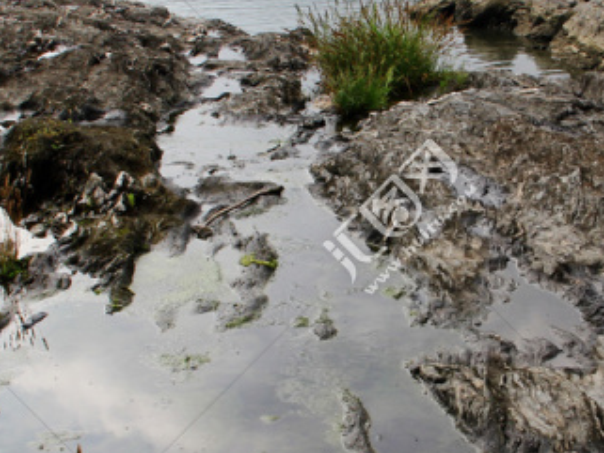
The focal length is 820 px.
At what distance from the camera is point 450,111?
9223 millimetres

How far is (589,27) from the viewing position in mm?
14885

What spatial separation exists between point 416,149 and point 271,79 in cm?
469

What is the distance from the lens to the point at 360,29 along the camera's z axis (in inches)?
445

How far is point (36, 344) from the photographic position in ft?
19.5

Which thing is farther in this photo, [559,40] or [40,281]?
[559,40]

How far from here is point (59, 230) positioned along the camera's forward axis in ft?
25.7

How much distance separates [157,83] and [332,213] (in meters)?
5.51

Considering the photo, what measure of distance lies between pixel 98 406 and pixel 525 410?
261 centimetres

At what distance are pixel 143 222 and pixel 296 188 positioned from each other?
1.77 metres

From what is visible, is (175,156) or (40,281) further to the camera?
(175,156)

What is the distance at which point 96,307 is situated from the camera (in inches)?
256

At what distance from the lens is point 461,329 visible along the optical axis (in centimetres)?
586

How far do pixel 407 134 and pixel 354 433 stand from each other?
15.9 ft

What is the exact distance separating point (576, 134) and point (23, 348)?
5.68 metres

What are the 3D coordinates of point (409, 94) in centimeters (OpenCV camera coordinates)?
(155, -186, 1138)

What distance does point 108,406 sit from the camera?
17.1ft

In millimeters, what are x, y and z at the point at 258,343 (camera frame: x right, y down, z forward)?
(-282, 833, 5946)

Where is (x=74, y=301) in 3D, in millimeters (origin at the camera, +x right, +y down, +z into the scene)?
(-1720, 577, 6584)

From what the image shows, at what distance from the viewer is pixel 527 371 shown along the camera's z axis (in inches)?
200

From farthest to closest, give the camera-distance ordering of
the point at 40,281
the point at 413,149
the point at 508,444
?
the point at 413,149 → the point at 40,281 → the point at 508,444

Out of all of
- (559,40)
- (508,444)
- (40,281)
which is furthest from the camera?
(559,40)

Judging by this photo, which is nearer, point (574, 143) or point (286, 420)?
point (286, 420)
